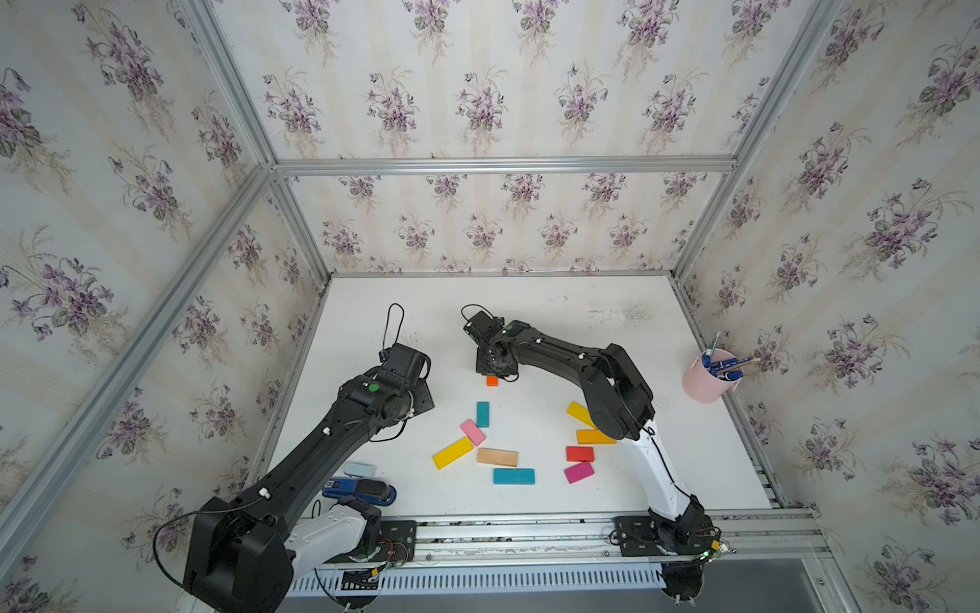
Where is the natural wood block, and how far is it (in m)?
(491, 456), 0.856 m
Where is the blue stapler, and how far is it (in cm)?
(384, 494), 79.9 cm
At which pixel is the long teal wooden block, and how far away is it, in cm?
(500, 476), 82.4 cm
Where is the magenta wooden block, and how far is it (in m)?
(579, 471), 0.835 m
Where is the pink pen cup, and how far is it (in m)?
(700, 385), 0.893 m
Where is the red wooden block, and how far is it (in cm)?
(585, 453), 85.5 cm
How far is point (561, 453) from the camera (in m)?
0.862
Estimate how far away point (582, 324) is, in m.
1.109
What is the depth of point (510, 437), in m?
0.888
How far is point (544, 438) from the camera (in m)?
0.883
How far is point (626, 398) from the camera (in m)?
0.590
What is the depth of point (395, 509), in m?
0.798
